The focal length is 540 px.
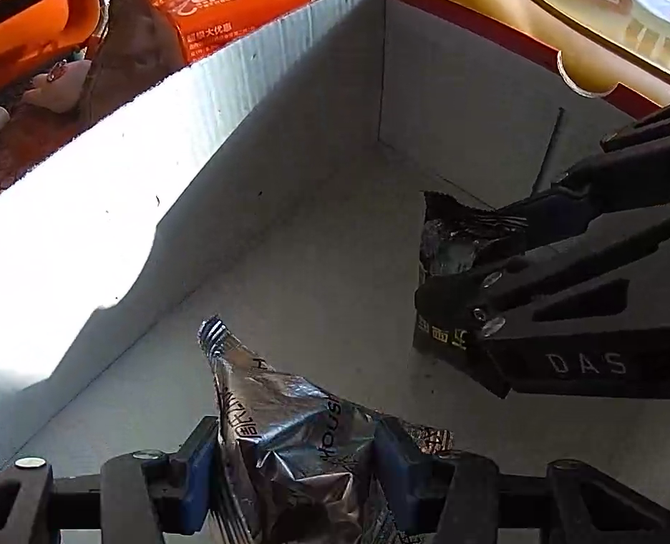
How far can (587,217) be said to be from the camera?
170 mm

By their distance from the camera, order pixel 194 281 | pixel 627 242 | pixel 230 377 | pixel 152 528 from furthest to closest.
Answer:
pixel 194 281 → pixel 230 377 → pixel 627 242 → pixel 152 528

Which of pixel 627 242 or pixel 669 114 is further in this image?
pixel 669 114

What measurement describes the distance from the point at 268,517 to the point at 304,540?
11 millimetres

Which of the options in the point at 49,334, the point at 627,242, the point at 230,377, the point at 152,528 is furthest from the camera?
the point at 49,334

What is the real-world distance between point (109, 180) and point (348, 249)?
128 mm

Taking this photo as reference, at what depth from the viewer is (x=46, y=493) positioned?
0.252ft

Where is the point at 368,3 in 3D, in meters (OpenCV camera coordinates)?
(0.018, -0.129, 0.235)

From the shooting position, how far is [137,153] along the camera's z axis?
18.4 centimetres

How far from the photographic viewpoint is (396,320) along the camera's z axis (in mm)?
247

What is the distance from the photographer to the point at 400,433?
12.6cm

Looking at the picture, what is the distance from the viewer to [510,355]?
11.9cm

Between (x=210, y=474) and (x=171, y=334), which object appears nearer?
(x=210, y=474)

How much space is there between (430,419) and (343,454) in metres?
0.10

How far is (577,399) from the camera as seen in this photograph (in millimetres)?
224

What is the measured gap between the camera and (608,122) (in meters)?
0.20

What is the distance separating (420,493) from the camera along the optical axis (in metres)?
0.10

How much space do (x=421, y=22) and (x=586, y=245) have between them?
163 millimetres

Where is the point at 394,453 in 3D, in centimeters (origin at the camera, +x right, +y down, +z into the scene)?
(1.4, 4.0, 11.5)

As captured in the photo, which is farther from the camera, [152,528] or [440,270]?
[440,270]

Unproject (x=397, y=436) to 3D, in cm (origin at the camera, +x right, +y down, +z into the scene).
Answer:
(1.5, 3.9, 12.4)

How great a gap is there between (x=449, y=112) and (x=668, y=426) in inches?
7.58

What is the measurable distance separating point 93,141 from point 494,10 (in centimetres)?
45.5
